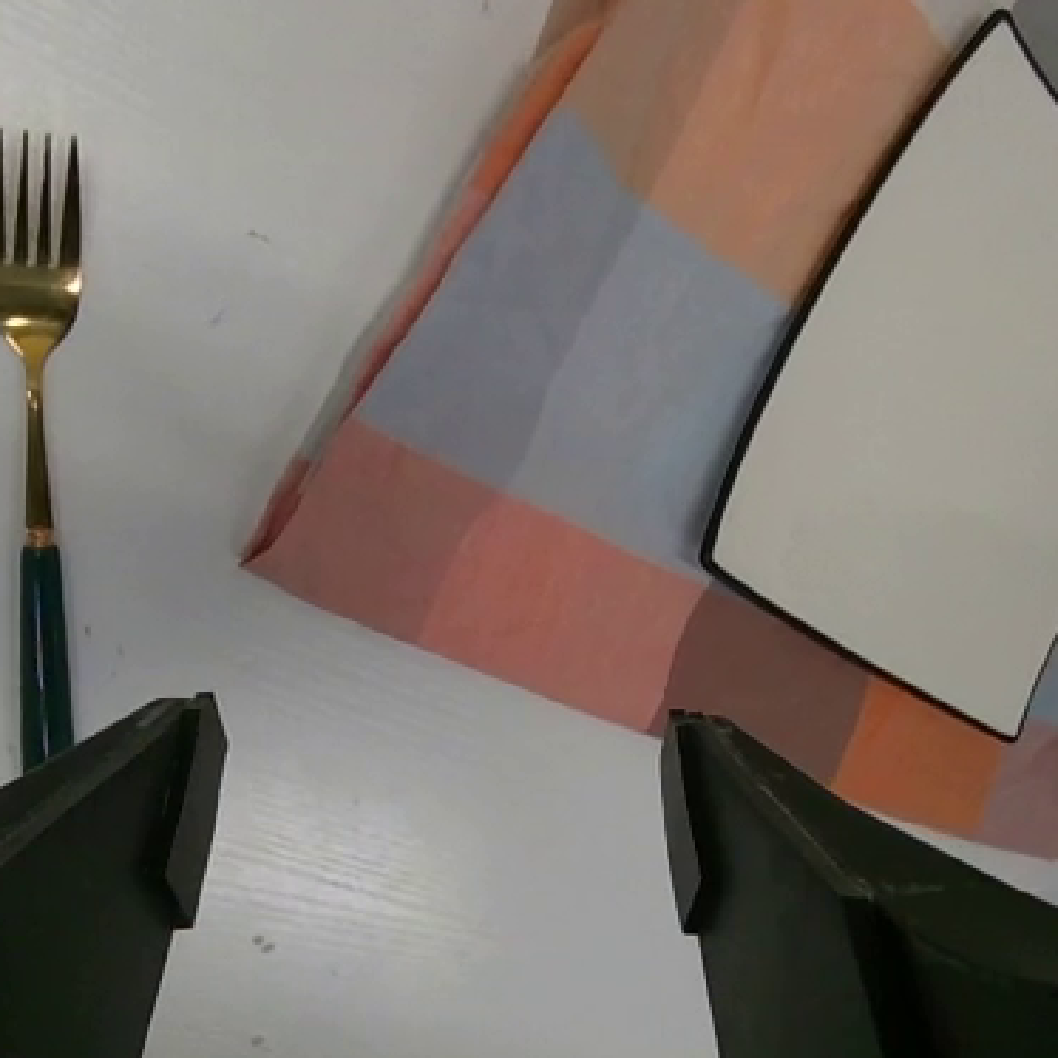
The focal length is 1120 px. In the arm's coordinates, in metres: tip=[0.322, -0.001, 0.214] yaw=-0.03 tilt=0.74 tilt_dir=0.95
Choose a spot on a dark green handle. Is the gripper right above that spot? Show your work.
Dark green handle: at (35, 622)
Spot straight below the gripper: (148, 482)
Gap right in the image: about -0.035 m
Gap up in the image: about -0.036 m
Image right, in the arm's axes = (cos(yaw), sin(yaw)) = (cos(-0.03), sin(-0.03)) = (1.000, -0.030)
Image up, in the arm's axes = (-sin(yaw), cos(yaw)) = (0.030, 1.000)
Move = gap right * image right + gap up * image up = -0.035 * (1.000, -0.030) + (-0.036) * (0.030, 1.000) = (-0.036, -0.035) m
New position = tip + move = (0.322, -0.001) + (-0.036, -0.035) = (0.286, -0.036) m
Distance to move = sqrt((-0.036)^2 + (-0.035)^2) = 0.050 m
Lined up (within 0.02 m)? 0.050 >= 0.02, so no
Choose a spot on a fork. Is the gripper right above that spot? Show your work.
Fork: at (35, 290)
Spot straight below the gripper: (148, 482)
Gap right in the image: about -0.026 m
Gap up in the image: about 0.054 m
Image right, in the arm's axes = (cos(yaw), sin(yaw)) = (cos(-0.03), sin(-0.03)) = (1.000, -0.030)
Image up, in the arm's axes = (-sin(yaw), cos(yaw)) = (0.030, 1.000)
Move = gap right * image right + gap up * image up = -0.026 * (1.000, -0.030) + 0.054 * (0.030, 1.000) = (-0.024, 0.055) m
New position = tip + move = (0.322, -0.001) + (-0.024, 0.055) = (0.298, 0.054) m
Distance to move = sqrt((-0.024)^2 + 0.055^2) = 0.060 m
Lined up (within 0.02 m)? 0.060 >= 0.02, so no
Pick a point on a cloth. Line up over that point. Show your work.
Cloth: at (500, 497)
Spot straight below the gripper: (148, 482)
Gap right in the image: about 0.108 m
Gap up in the image: about -0.011 m
Image right, in the arm's axes = (cos(yaw), sin(yaw)) = (cos(-0.03), sin(-0.03)) = (1.000, -0.030)
Image up, in the arm's axes = (-sin(yaw), cos(yaw)) = (0.030, 1.000)
Move = gap right * image right + gap up * image up = 0.108 * (1.000, -0.030) + (-0.011) * (0.030, 1.000) = (0.108, -0.014) m
New position = tip + move = (0.322, -0.001) + (0.108, -0.014) = (0.430, -0.015) m
Distance to move = sqrt(0.108^2 + (-0.014)^2) = 0.109 m
Lined up to begin with (within 0.02 m)? 0.109 >= 0.02, so no
